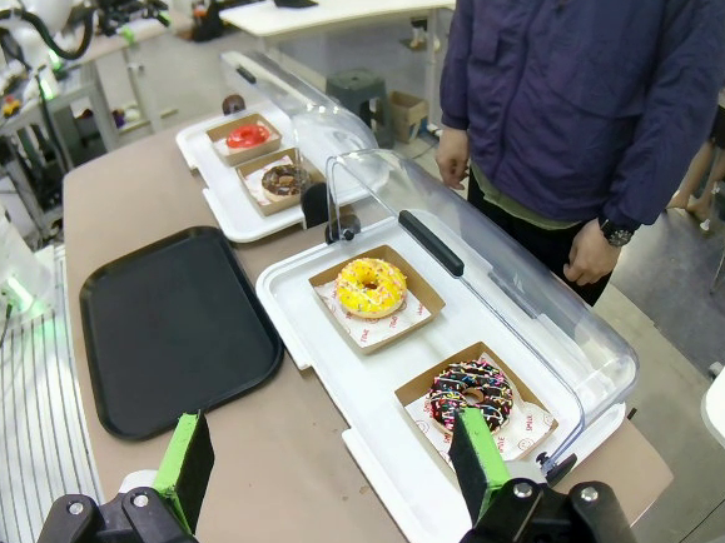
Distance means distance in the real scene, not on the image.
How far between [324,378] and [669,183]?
0.528 m

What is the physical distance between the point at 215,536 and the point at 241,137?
29.67 inches

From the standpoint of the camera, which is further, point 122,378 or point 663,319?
point 663,319

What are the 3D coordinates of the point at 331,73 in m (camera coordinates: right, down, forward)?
(-0.198, -1.268, 2.699)

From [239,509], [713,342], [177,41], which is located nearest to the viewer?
[239,509]

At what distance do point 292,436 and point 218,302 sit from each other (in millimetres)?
242

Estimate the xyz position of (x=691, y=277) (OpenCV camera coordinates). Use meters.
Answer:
(1.576, 0.021, 1.763)

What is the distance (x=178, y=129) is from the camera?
1026mm

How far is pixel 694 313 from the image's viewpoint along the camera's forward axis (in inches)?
63.24

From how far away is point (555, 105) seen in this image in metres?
0.588

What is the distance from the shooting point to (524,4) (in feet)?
1.793

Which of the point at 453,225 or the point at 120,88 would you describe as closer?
the point at 453,225

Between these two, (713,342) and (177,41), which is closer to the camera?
(713,342)

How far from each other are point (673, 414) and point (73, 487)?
1.715m

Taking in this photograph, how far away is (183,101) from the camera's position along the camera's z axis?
8.735ft

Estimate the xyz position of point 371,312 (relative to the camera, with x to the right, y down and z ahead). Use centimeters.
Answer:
(1.1, 5.2, 57.4)

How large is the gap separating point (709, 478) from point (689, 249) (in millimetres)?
1264

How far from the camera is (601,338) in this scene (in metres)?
0.375

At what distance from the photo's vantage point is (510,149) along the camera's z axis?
71.4 cm

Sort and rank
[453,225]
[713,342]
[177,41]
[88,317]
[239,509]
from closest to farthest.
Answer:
[239,509] → [453,225] → [88,317] → [713,342] → [177,41]

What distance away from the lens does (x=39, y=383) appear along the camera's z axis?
2.215 feet

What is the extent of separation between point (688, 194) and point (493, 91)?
212.3 cm

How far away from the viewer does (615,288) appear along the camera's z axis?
1709mm
